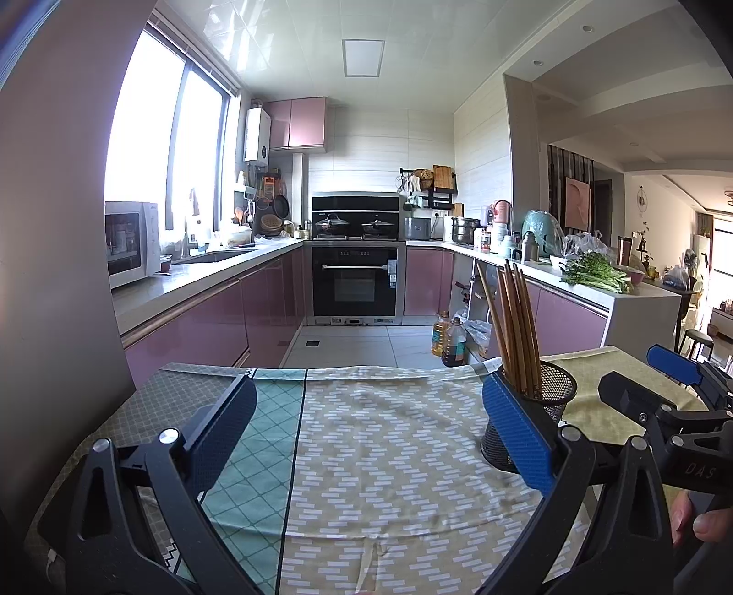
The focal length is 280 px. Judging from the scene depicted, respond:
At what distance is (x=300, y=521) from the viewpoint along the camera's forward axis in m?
0.17

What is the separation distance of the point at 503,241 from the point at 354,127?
6.606 feet

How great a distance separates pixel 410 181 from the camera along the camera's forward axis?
2.68 m

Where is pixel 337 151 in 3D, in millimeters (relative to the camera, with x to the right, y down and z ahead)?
(-326, -1497, 2625)

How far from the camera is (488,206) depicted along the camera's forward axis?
1.88 metres

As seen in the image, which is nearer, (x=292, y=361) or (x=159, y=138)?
(x=159, y=138)

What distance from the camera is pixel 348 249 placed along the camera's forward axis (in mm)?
2372

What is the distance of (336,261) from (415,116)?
5.954 feet

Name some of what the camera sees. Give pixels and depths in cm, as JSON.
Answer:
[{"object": "cloth-covered table", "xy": [367, 458], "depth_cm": 25.8}, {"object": "built-in oven", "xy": [354, 284], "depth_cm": 245.1}]

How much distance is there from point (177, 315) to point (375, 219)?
2.19m

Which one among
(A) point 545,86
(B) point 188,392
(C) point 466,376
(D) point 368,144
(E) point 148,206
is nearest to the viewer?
(B) point 188,392

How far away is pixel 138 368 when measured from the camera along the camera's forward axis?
1.388 feet

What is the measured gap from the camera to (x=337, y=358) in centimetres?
195.3

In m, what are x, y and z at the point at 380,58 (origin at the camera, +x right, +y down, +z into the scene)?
(0.079, -1.784, 1.544)

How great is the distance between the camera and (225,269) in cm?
90.3

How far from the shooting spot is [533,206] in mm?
1691

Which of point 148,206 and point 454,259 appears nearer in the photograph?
point 148,206

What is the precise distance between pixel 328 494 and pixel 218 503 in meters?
0.10
